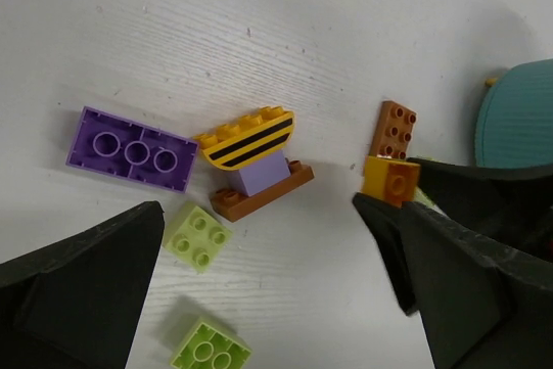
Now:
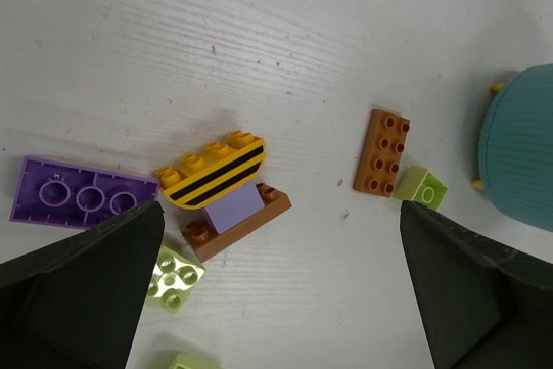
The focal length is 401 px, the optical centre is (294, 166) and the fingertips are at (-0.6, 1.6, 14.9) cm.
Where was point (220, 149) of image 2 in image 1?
[254, 118]
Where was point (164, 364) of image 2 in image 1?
[185, 326]
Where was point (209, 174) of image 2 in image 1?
[243, 139]
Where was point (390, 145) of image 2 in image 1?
[399, 134]
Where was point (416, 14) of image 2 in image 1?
[423, 19]
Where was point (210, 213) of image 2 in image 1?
[242, 175]
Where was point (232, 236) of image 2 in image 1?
[261, 199]
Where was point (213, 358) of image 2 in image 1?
[230, 327]
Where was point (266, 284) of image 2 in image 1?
[283, 257]
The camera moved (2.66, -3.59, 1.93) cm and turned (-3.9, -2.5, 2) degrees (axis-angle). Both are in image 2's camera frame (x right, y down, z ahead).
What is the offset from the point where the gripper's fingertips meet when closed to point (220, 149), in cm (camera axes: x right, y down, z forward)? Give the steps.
In image 1: (254, 118)
Lens distortion: small
Corrected for the turn = (254, 118) rotated by (3.9, 2.5, -2) degrees = (269, 91)
Disparity in y = 91 - 149 = -58 px
Pixels from centre = 91 - 166 = -75 px
Depth = (focal length × move down - pixels from centre × move ahead) / disparity = (401 × (-3.59) - (-75) × 1.93) / (-58) = (-1439.59 - (-144.75)) / (-58) = -1294.84 / (-58) = 22.3 cm
Right of the camera = (x - centre x) × depth / focal length = (220 - 294) × 22.3 / 401 = -4.1 cm
Down from the camera = (y - centre y) × depth / focal length = (149 - 166) × 22.3 / 401 = -0.9 cm
From the fingertips = (right, down, depth) - fingertips = (-4.1, -0.9, 22.3) - (-0.6, 1.6, 14.9) = (-3.5, -2.5, 7.4) cm
If I closed now, would that point be between the fingertips? no
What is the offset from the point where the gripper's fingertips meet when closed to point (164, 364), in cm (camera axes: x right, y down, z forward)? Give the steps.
In image 1: (185, 326)
Lens distortion: small
Corrected for the turn = (185, 326) rotated by (3.9, 2.5, -2) degrees = (211, 297)
Disparity in y = 297 - 364 = -67 px
Pixels from centre = 297 - 166 = 131 px
Depth = (focal length × move down - pixels from centre × move ahead) / disparity = (401 × (-3.59) - 131 × 1.93) / (-67) = (-1439.59 - 252.83) / (-67) = -1692.42 / (-67) = 25.3 cm
Right of the camera ≈ -8.3 cm
Down from the camera ≈ 12.6 cm
From the fingertips = (right, down, depth) - fingertips = (-8.3, 12.6, 25.3) - (-0.6, 1.6, 14.9) = (-7.7, 11.0, 10.4) cm
If I closed now, would that point be between the fingertips? no
